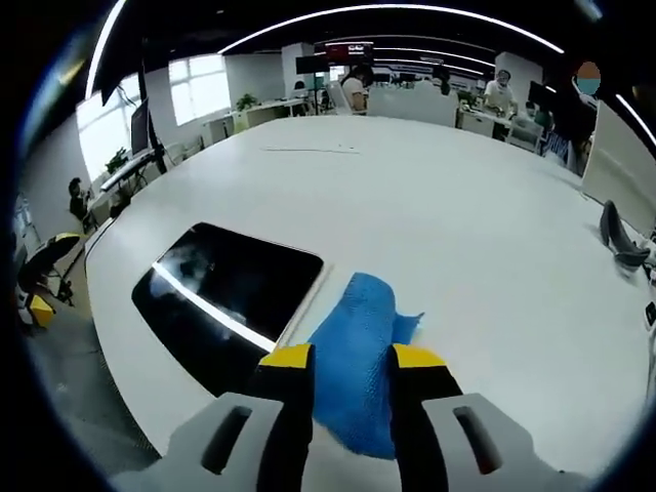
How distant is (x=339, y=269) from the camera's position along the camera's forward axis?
19.7 centimetres

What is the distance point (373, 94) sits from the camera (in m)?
0.840

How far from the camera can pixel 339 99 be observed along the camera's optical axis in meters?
1.721

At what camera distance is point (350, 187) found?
31.9 centimetres

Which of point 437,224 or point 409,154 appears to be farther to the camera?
point 409,154

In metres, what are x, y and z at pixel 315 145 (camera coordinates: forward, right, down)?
(0.515, -0.064, -0.273)

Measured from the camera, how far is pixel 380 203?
27.8cm

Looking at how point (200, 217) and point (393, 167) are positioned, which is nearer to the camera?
point (200, 217)

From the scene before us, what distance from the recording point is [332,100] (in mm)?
1770

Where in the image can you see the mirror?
(220,297)

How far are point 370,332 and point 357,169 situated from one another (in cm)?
31.7

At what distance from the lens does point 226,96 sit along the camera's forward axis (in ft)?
12.642

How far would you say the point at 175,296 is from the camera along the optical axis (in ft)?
0.565

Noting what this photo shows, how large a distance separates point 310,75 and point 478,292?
4463 mm

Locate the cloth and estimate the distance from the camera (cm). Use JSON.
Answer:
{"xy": [354, 333], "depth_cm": 12.2}

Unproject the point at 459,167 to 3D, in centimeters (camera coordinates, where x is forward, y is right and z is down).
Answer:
(38.5, 25.4, -17.5)

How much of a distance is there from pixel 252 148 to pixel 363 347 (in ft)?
2.163

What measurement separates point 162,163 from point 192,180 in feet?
1.856

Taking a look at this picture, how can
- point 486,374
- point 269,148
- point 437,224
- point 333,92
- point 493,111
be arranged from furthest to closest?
point 493,111
point 333,92
point 269,148
point 437,224
point 486,374
